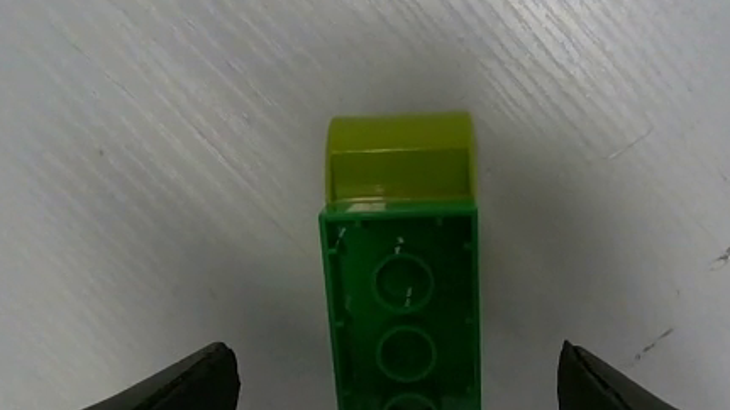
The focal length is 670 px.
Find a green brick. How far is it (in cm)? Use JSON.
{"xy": [398, 249], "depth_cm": 13.6}
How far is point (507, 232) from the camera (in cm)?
16.7
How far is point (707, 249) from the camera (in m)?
0.17
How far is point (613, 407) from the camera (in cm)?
10.6
